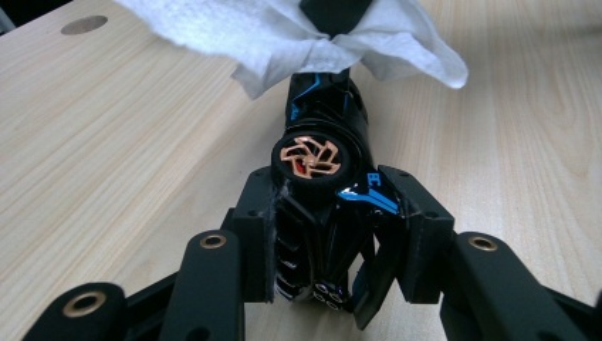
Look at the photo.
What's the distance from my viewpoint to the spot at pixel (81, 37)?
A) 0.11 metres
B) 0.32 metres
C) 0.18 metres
B
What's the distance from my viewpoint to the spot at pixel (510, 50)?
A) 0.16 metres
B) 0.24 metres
B
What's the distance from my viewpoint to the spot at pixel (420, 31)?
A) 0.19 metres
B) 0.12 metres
B
